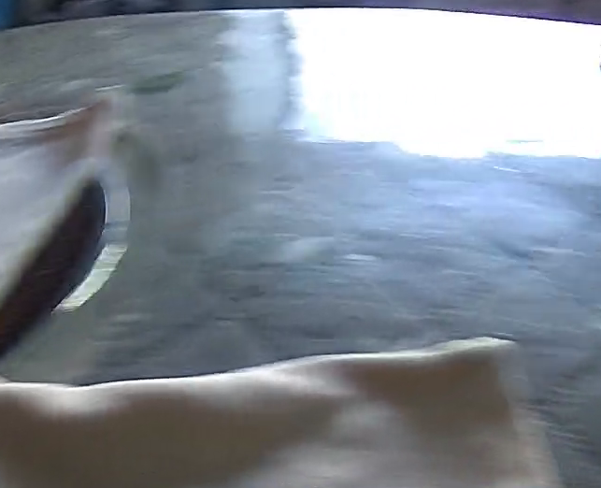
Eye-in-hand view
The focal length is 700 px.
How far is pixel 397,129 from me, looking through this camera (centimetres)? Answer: 36.5 cm
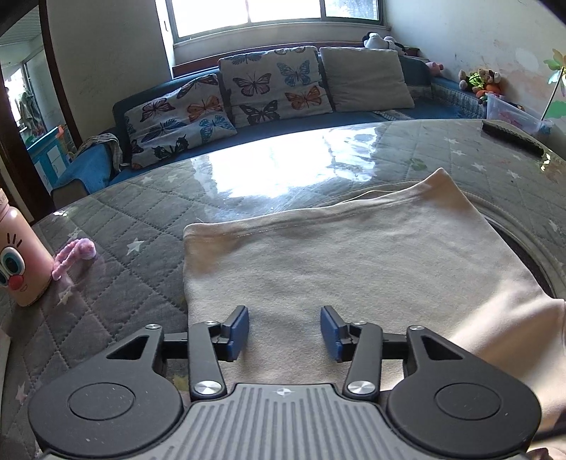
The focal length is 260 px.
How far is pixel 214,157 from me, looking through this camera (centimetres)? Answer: 37.1 cm
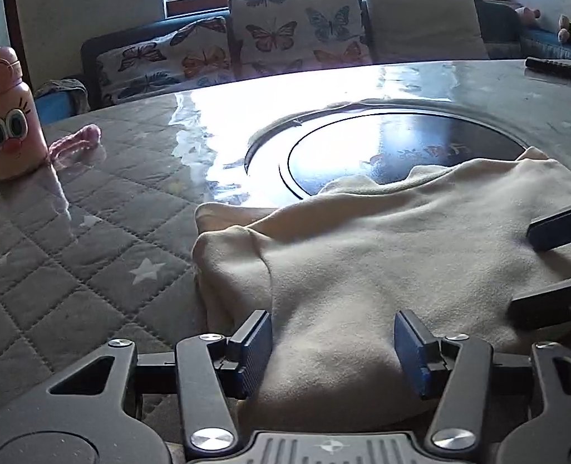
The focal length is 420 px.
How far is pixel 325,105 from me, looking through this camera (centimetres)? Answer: 48.3 cm
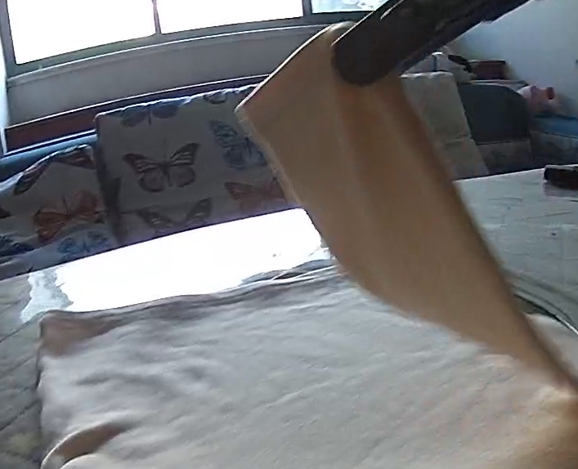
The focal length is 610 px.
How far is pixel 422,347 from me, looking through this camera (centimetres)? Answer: 33.4 cm
